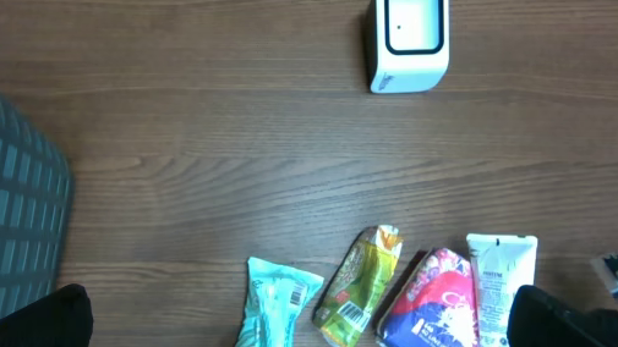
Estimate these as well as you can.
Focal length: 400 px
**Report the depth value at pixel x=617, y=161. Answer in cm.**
55.1 cm

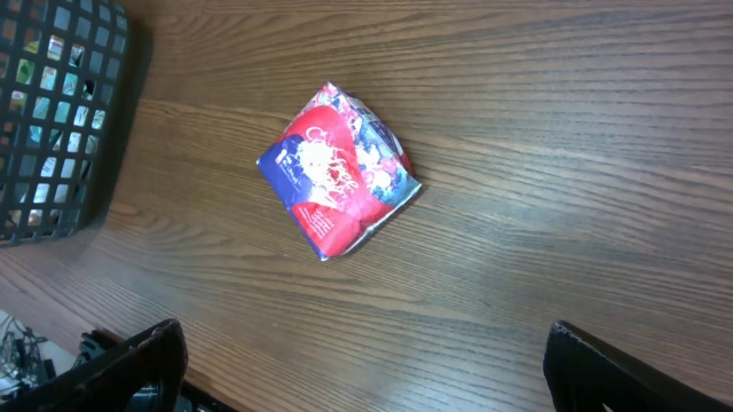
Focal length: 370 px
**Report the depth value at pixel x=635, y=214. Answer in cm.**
29.6 cm

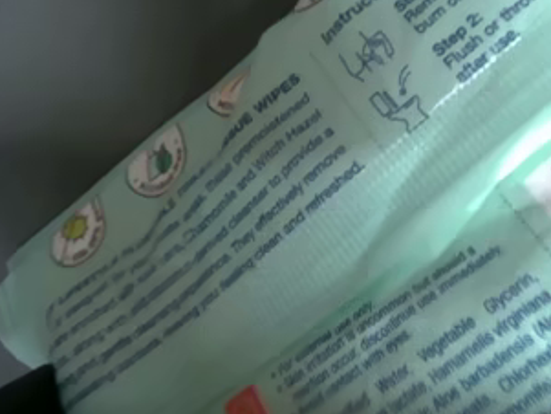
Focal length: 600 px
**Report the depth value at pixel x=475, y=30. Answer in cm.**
7.3 cm

